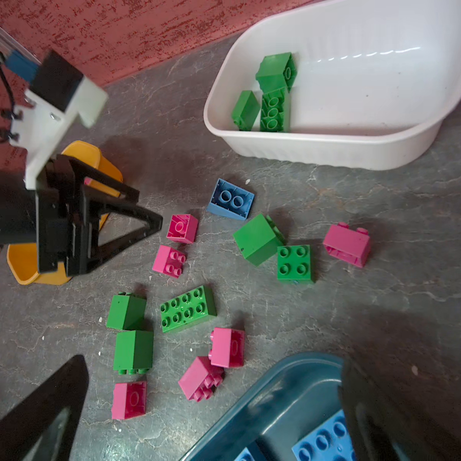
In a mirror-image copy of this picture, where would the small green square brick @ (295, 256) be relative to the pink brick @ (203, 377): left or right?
Left

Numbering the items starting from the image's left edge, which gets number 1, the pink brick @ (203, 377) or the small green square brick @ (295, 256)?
The pink brick

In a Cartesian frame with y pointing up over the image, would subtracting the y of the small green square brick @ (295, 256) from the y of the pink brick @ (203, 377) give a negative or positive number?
Negative

